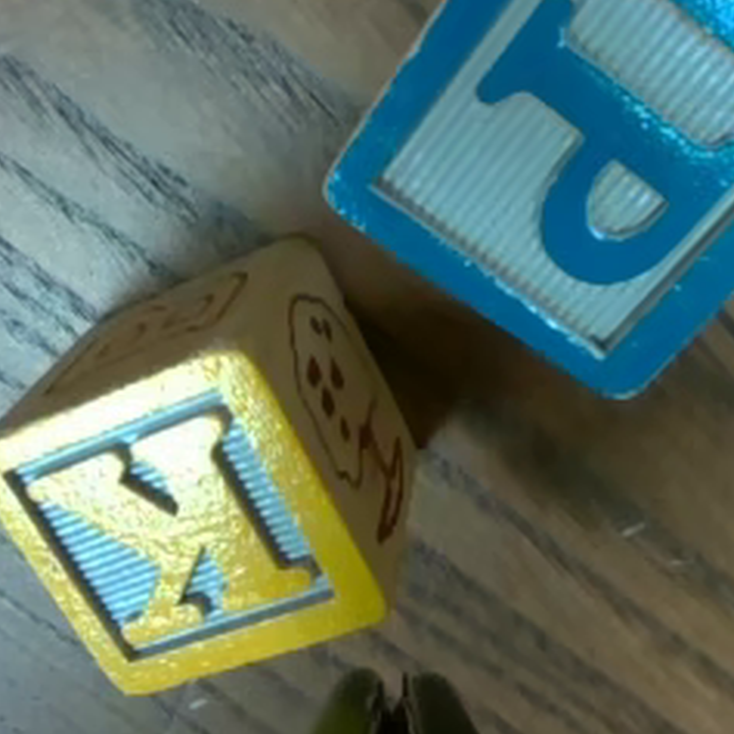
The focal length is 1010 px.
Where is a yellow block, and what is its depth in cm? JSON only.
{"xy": [193, 469], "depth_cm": 8.6}
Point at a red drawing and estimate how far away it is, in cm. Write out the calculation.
Position in the image: (329, 360)
Endpoints: (299, 295), (397, 526)
Size in pixels = √((397 - 299)² + (526 - 295)²) = 251 px
Physical size ≈ 2.5 cm
Distance from the camera = focal length × physical size / size in pixels = 1010 × 2.5 / 251 = 10.1 cm
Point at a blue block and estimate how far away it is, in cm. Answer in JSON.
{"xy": [620, 119], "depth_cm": 7.1}
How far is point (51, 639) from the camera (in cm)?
13.6
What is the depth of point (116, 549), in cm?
9.1
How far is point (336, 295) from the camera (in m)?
0.11
